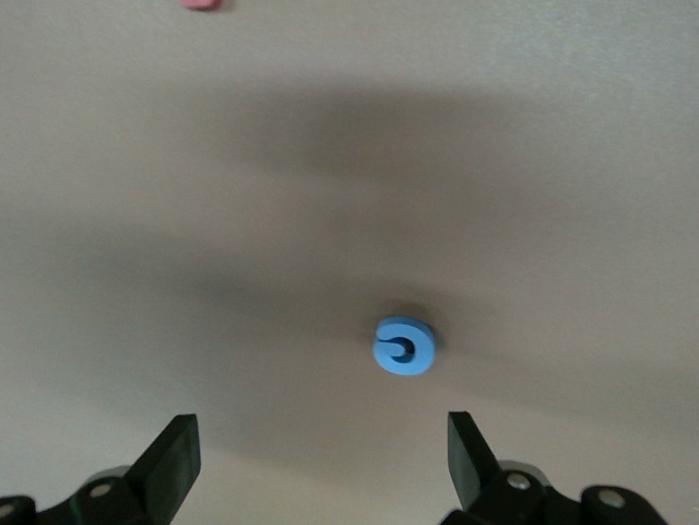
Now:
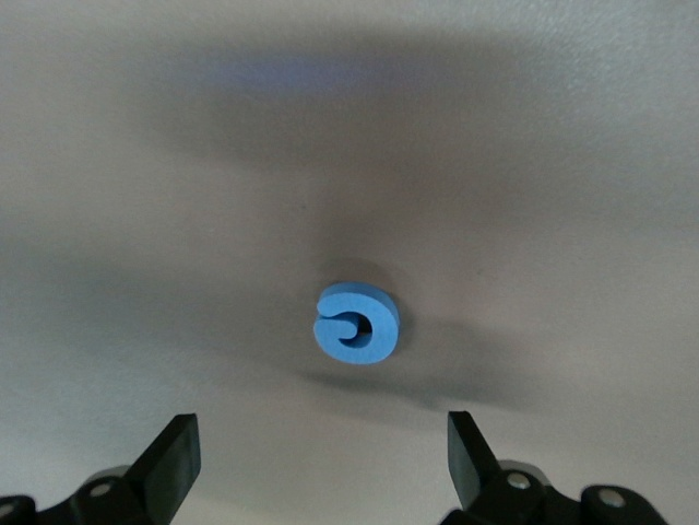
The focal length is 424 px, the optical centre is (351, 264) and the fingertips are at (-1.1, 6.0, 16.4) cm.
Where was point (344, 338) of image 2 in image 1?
[395, 355]
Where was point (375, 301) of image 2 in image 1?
[418, 330]
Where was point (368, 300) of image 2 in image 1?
[413, 329]
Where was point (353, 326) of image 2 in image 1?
[402, 347]
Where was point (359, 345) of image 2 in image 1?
[405, 361]
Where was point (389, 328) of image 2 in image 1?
[427, 350]
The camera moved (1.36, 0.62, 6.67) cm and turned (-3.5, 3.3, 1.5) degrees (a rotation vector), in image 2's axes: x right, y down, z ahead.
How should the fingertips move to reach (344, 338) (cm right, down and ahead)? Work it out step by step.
In image 1: (395, 355)
Lens distortion: small
Corrected for the turn = (395, 355) rotated by (3.5, -3.3, -1.5) degrees = (372, 327)
Shift in x = 372 - 344 = 28 px
Pixels from centre = 372 - 351 = 21 px
Depth = (focal length × move right - pixels from centre × move ahead) / shift = (424 × 1.36 - 21 × 6.67) / 28 = (576.64 - 140.07) / 28 = 436.57 / 28 = 15.6 cm
Right of the camera = (x - centre x) × depth / focal length = (344 - 351) × 15.6 / 424 = -0.3 cm
Down from the camera = (y - centre y) × depth / focal length = (338 - 264) × 15.6 / 424 = 2.7 cm
From the fingertips = (right, down, depth) - fingertips = (-0.3, 2.7, 15.6) - (-1.1, 6.0, 16.4) = (0.8, -3.3, -0.8) cm
Would closing now pinch that exact spot? no
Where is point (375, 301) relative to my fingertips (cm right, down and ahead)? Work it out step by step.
In image 1: (418, 330)
Lens distortion: small
Corrected for the turn = (418, 330) rotated by (3.5, -3.3, -1.5) degrees = (394, 302)
Shift in x = 394 - 375 = 19 px
Pixels from centre = 394 - 351 = 43 px
Depth = (focal length × move right - pixels from centre × move ahead) / shift = (424 × 1.36 - 43 × 6.67) / 19 = (576.64 - 286.81) / 19 = 289.83 / 19 = 15.3 cm
Right of the camera = (x - centre x) × depth / focal length = (375 - 351) × 15.3 / 424 = 0.9 cm
Down from the camera = (y - centre y) × depth / focal length = (301 - 264) × 15.3 / 424 = 1.3 cm
From the fingertips = (right, down, depth) - fingertips = (0.9, 1.3, 15.3) - (-1.1, 6.0, 16.4) = (2.0, -4.7, -1.1) cm
Would closing now pinch that exact spot? no
